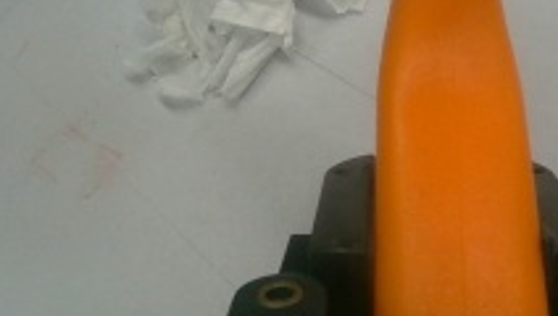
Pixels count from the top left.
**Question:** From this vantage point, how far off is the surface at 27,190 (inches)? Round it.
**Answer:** The depth is 11 in.

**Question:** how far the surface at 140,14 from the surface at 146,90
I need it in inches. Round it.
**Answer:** Roughly 2 in in a straight line.

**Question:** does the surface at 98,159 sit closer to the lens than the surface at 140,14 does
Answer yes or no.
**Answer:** yes

